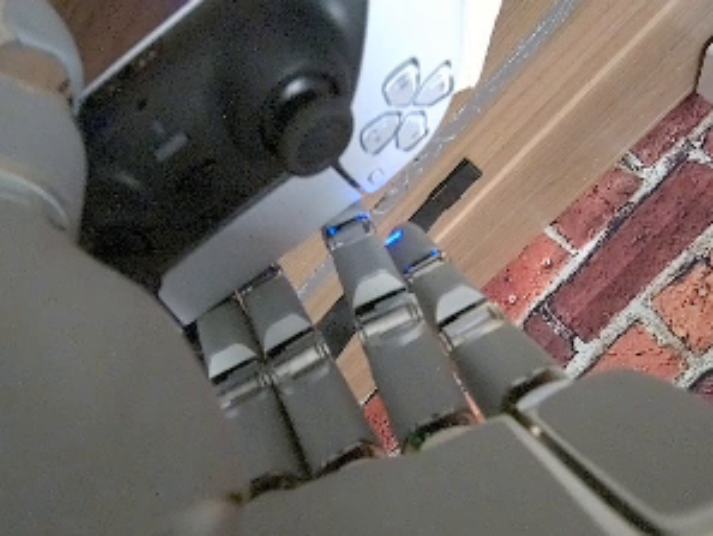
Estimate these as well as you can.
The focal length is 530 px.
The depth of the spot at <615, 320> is five hundred forty-nine millimetres.
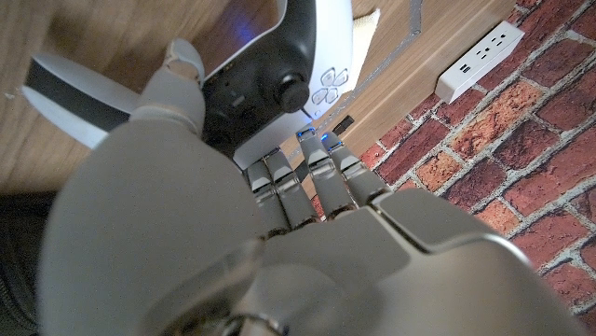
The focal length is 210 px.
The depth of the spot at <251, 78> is one hundred five millimetres.
